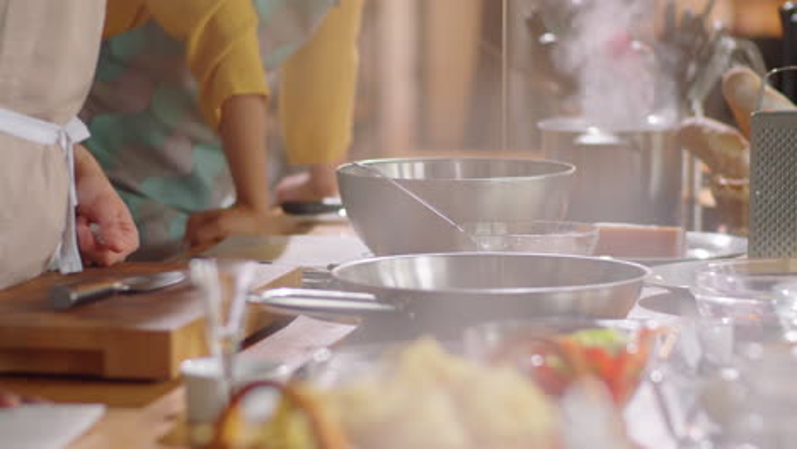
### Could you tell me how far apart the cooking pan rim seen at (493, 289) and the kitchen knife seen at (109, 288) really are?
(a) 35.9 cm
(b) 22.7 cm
(a)

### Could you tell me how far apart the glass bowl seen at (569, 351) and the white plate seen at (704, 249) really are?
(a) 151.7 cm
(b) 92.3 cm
(b)

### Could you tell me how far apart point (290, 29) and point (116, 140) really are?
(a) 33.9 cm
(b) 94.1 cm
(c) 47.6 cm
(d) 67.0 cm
(a)

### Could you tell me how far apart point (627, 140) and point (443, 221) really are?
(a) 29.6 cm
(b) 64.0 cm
(b)

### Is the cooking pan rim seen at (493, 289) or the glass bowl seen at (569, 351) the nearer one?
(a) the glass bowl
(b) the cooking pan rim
(a)

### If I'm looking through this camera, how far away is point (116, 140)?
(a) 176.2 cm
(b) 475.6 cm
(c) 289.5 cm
(c)

